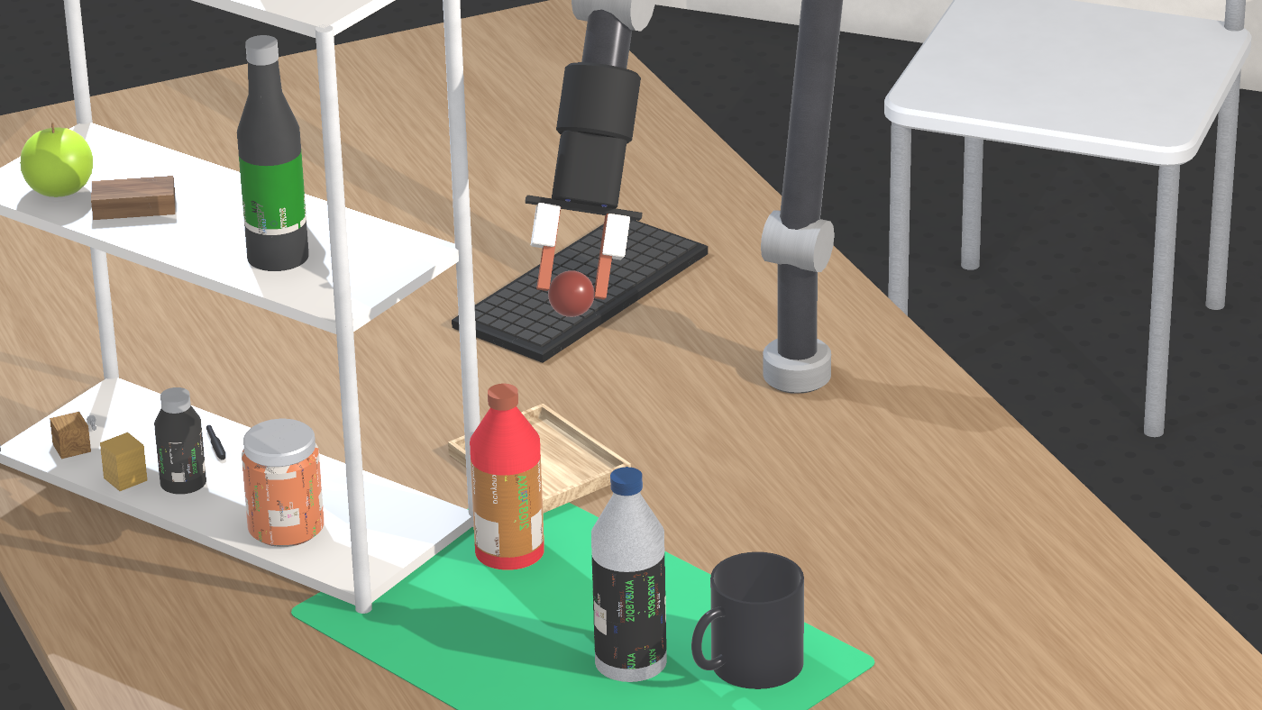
Prompt: Tell me the distance between the camera and the mug near [754, 621]. In m, please. Number only.
Response: 3.53

Prompt: Tell me the distance between the camera and the block near [132, 197]. In m, please. Number only.
Response: 3.72

Prompt: Tell me the distance between the camera and the point at [200, 476]. In m, please. Number only.
Response: 3.86

Prompt: Tell me the distance between the camera and the jar near [282, 483]. In m, please. Number only.
Response: 3.73

Prompt: Tell me the distance between the camera and the keyboard near [631, 279]. In m, please. Number only.
Response: 4.22

Prompt: Tell me the distance between the camera and the point at [378, 532]. In m, please. Number only.
Response: 3.79

